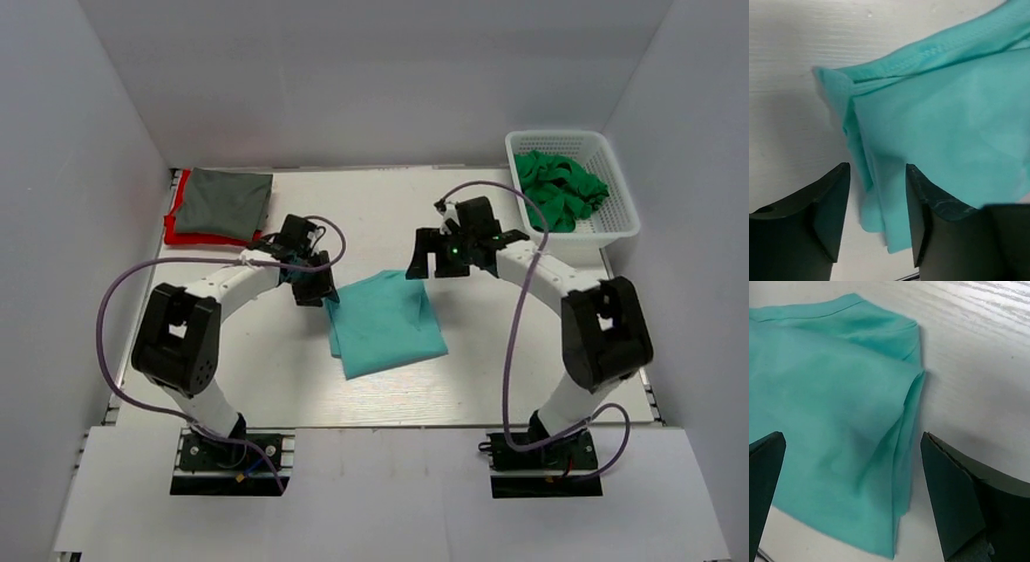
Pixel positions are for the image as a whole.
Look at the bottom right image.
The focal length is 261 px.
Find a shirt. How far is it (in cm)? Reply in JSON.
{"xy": [810, 412], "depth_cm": 24.1}
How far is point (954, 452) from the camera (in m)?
0.112
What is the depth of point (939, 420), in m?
0.211
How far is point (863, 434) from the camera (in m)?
0.221
